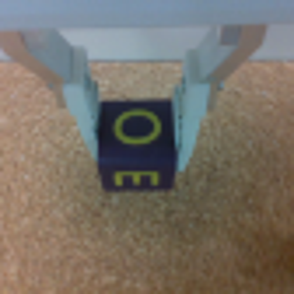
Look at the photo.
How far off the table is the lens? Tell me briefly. It's 26.0 cm up.
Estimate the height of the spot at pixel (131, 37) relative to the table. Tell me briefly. It's 1.7 cm up.
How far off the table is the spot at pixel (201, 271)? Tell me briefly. It's 0.0 cm up.
